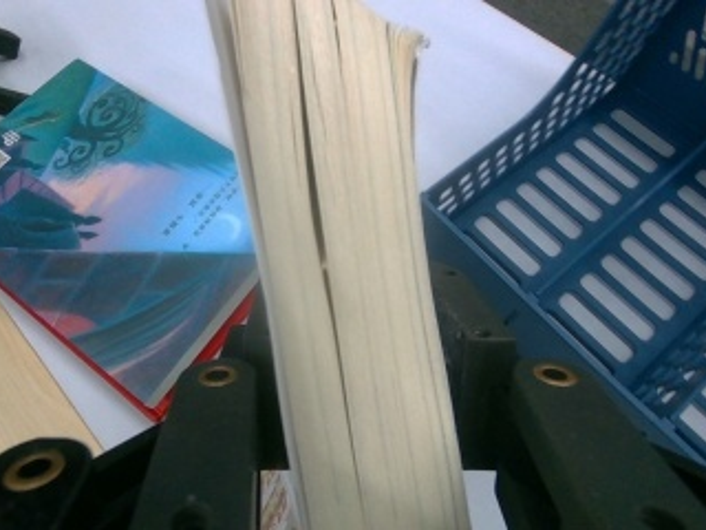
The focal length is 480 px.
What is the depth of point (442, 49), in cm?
44.5
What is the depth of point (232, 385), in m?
0.070
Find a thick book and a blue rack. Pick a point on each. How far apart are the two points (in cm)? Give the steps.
Thick book: pixel (87, 204), depth ≈ 33.4 cm
Blue rack: pixel (603, 219), depth ≈ 36.5 cm
Difference across the image ≈ 38.0 cm
Depth difference = 36.5 - 33.4 = 3.1 cm
Total distance = sqrt(difference across the image^2 + depth difference^2) = sqrt(38.0^2 + 3.1^2) = 38.1 cm
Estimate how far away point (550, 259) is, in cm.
35.3
